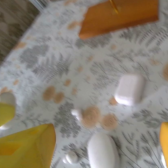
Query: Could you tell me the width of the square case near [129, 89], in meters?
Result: 0.046 m.
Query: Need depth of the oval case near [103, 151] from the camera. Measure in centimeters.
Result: 22.3 cm.
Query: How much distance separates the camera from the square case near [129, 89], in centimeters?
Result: 26.3 cm.
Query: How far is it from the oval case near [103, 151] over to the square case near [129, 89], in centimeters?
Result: 10.2 cm.
